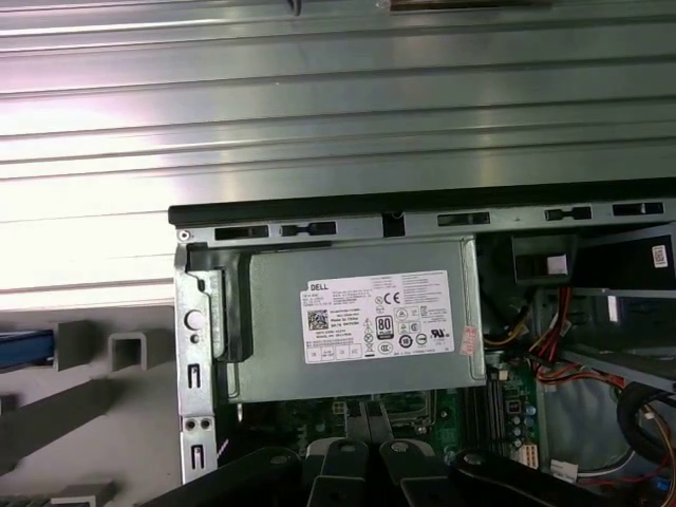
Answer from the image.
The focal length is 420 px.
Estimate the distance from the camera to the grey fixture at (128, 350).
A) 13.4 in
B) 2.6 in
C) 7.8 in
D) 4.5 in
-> A
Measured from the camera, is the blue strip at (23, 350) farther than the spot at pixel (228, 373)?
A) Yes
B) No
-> A
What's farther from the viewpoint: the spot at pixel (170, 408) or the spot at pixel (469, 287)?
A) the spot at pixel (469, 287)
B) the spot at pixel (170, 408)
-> B
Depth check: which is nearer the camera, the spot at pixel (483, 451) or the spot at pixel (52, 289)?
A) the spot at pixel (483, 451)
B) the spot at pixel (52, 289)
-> A
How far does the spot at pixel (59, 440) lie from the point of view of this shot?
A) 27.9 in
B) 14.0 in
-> B
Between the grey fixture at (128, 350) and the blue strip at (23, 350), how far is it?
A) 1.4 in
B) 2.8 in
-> B
